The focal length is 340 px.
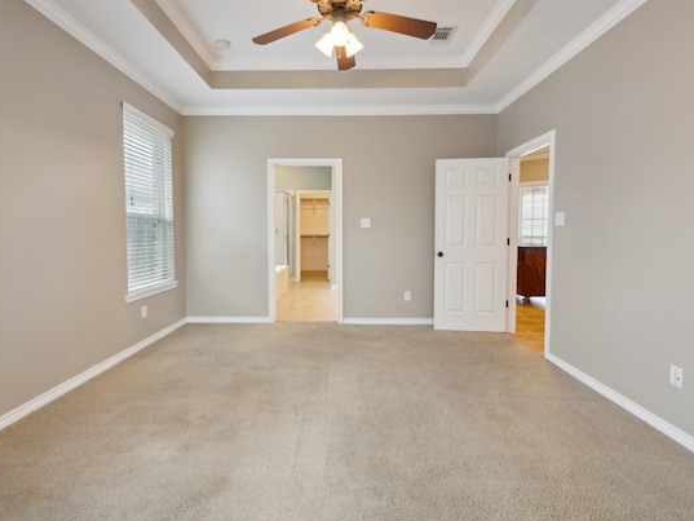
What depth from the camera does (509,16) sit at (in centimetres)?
264

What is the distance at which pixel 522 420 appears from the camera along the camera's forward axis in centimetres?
218

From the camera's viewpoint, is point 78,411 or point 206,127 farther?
point 206,127

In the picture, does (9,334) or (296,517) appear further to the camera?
(9,334)

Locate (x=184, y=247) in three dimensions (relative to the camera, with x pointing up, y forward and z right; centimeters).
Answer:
(16, 421, -203)

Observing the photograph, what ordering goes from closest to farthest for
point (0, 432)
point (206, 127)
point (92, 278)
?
1. point (0, 432)
2. point (92, 278)
3. point (206, 127)

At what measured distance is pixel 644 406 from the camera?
2.25 m

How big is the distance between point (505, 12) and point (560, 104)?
0.89m

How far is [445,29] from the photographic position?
9.84ft

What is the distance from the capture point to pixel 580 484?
5.38 ft

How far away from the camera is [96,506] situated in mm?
1426

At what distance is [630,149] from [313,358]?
9.30 ft

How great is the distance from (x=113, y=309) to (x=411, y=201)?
334cm

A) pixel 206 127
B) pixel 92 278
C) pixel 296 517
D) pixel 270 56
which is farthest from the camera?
pixel 206 127

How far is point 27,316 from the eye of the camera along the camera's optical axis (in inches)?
83.1

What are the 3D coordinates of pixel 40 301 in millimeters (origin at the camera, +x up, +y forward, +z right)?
(-272, 2200, -2026)

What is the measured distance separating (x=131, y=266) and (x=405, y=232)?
3.01m

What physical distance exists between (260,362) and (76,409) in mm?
1315

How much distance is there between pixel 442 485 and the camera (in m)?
1.60

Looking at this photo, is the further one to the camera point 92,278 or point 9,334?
point 92,278

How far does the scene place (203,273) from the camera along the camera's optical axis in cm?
427

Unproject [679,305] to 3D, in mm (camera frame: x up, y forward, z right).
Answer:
(-252, 2017, 1859)

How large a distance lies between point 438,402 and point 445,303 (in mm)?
1868
